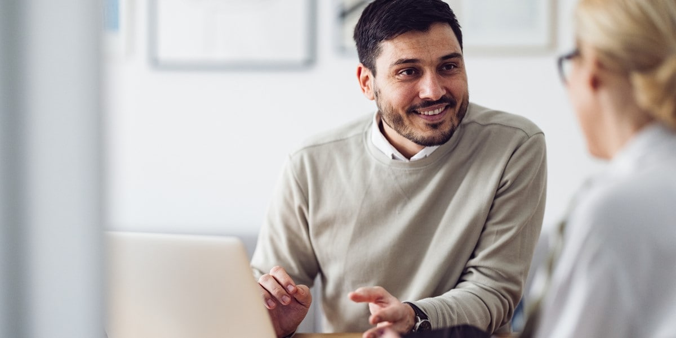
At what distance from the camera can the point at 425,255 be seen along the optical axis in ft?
5.17

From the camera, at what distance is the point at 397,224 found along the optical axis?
1595mm

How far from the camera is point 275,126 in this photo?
8.42 feet

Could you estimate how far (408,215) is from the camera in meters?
1.59

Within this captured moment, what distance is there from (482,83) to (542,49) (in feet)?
0.76

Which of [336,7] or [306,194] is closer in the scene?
[306,194]

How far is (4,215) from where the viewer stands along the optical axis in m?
1.09

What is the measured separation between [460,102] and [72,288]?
922 millimetres

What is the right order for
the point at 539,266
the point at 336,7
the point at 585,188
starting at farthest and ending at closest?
the point at 336,7 → the point at 539,266 → the point at 585,188

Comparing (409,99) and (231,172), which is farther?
(231,172)

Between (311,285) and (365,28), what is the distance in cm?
66

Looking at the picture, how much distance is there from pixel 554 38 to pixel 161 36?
145cm

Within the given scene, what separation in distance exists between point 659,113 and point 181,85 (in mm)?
2080

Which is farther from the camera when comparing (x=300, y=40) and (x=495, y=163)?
(x=300, y=40)

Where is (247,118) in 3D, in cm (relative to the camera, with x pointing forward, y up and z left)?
(259, 19, 35)

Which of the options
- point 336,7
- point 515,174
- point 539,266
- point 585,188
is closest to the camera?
point 585,188

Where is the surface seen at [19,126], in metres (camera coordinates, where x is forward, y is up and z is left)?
(1.08, 0.07, 0.51)

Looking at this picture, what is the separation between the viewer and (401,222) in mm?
1588

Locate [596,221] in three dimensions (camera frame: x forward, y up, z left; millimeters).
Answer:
(764, -59, -291)

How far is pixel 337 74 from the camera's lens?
8.12 feet

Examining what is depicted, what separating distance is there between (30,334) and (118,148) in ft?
5.02

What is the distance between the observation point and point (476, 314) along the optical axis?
138 cm

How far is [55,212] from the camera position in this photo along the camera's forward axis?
1.09 metres
